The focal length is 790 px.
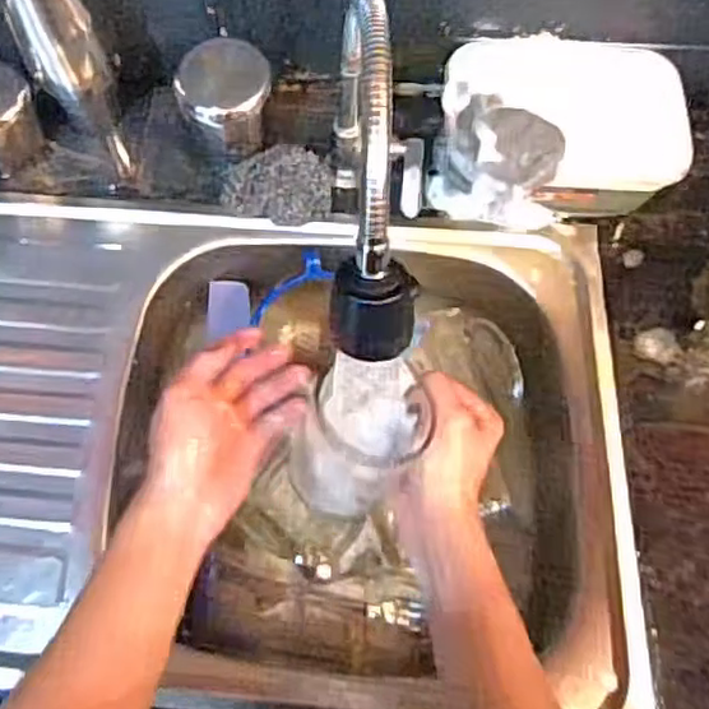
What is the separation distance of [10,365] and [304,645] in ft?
1.156

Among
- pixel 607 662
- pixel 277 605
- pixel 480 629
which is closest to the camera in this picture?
pixel 480 629

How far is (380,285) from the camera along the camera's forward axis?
44.8cm

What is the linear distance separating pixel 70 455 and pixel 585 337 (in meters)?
0.438

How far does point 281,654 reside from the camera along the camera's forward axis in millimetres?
734

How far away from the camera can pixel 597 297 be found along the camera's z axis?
0.707 metres

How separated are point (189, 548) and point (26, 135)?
0.445 m

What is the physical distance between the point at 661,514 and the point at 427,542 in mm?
226

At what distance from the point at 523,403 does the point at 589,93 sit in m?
0.280

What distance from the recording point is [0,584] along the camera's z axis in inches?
24.95

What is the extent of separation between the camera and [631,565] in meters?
0.651

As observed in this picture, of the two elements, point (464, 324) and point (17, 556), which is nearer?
point (17, 556)

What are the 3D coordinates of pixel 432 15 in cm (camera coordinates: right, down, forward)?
(7.1, -30.3, 67.2)

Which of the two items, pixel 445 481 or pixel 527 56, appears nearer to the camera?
pixel 445 481

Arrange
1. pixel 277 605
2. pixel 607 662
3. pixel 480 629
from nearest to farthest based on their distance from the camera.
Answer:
pixel 480 629
pixel 607 662
pixel 277 605

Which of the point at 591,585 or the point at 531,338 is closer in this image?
the point at 591,585

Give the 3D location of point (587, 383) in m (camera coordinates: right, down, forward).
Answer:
(0.186, 0.016, 0.688)

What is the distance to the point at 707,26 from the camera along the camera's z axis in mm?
667

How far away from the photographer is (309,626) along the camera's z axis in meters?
0.740

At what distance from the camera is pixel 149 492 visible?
19.26 inches

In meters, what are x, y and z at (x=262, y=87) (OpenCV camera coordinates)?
(-0.080, -0.233, 0.651)

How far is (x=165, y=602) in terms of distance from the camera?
1.578 ft

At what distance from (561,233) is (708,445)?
20.0 centimetres
